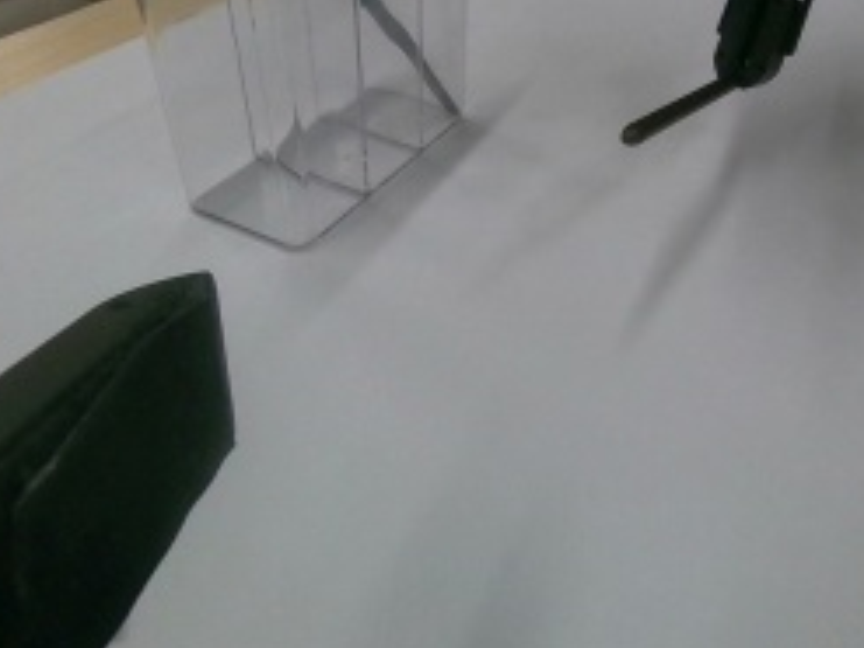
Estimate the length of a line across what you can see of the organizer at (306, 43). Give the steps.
Actual size ≈ 12.9 cm
Edges: (162, 108), (462, 24)
Size in pixels = √((462 − 162)² + (108 − 24)²) = 312 px
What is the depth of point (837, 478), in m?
0.222
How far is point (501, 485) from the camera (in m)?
0.213
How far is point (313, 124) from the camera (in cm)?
26.3
